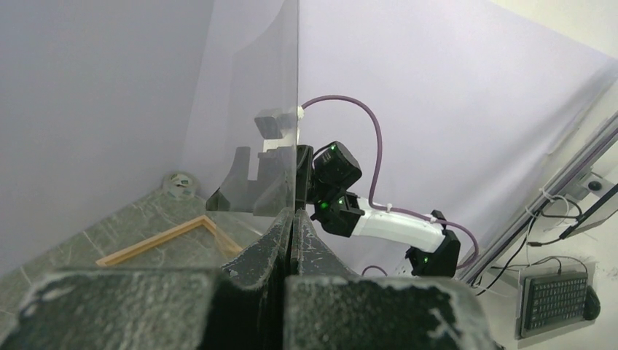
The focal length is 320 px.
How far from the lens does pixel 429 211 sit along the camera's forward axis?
945 millimetres

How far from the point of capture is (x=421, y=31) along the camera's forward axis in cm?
77.6

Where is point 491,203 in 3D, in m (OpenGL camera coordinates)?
(0.518, -0.076, -0.883)

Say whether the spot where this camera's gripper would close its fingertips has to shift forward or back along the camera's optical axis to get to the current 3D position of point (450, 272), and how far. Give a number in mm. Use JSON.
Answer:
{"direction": "forward", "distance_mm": 462}

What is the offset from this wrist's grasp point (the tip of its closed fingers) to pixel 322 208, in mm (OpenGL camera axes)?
(30, -35, -385)

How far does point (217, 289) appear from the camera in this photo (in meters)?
0.035

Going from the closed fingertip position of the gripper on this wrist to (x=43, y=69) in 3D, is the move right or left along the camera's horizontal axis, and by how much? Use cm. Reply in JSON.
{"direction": "left", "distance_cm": 46.7}

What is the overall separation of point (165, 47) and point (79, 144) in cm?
31.3

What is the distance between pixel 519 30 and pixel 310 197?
648mm

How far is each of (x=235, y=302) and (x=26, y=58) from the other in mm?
705

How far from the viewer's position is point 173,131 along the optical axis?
1.009 metres

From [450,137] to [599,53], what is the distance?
35.5 centimetres

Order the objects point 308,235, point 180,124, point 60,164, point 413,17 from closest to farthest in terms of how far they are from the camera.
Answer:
point 308,235
point 60,164
point 413,17
point 180,124

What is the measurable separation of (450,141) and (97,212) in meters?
0.984

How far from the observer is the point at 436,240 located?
0.596m

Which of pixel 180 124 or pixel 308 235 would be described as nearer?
pixel 308 235

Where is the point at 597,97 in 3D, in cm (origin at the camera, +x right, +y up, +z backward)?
(68.6, 18.8, -73.7)

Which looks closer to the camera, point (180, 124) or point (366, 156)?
point (366, 156)

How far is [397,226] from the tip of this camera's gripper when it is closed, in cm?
46.7

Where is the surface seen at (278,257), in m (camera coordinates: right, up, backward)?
(-0.008, -0.022, -0.085)

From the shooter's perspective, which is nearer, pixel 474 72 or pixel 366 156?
pixel 474 72

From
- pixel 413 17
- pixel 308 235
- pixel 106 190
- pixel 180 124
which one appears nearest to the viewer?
pixel 308 235

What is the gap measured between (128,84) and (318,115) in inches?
19.39

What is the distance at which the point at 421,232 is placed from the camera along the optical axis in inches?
23.16

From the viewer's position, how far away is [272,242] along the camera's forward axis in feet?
0.322

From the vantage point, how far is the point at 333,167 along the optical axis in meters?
0.506

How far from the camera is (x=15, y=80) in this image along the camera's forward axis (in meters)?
0.525
